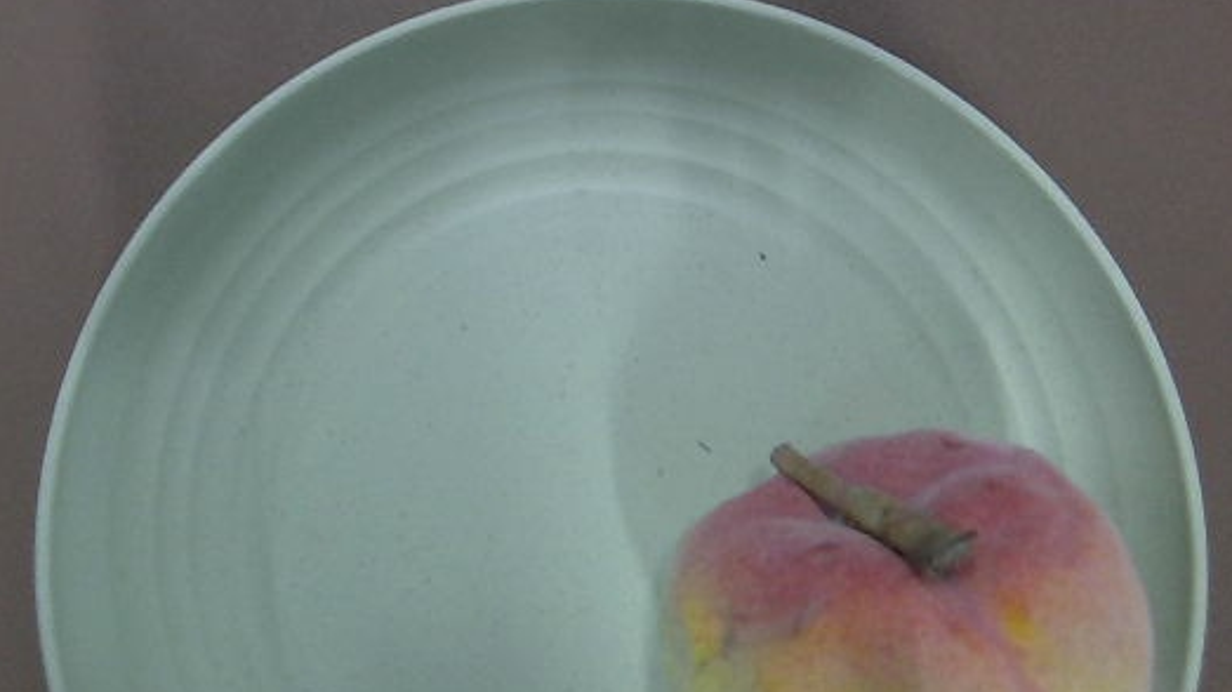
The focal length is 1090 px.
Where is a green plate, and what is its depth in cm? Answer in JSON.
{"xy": [498, 297], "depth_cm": 23.9}
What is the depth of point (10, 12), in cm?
25.1
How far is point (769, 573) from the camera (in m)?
0.18
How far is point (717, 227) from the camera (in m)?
0.24
